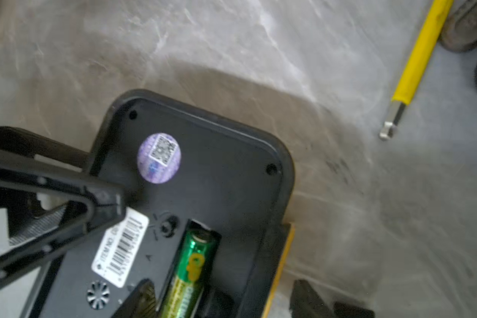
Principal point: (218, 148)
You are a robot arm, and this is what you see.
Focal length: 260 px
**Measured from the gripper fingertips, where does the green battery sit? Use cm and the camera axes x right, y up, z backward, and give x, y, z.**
-1.1, 1.0, -1.7

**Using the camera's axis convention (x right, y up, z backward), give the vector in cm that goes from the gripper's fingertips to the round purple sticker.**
-3.2, 4.8, -3.7

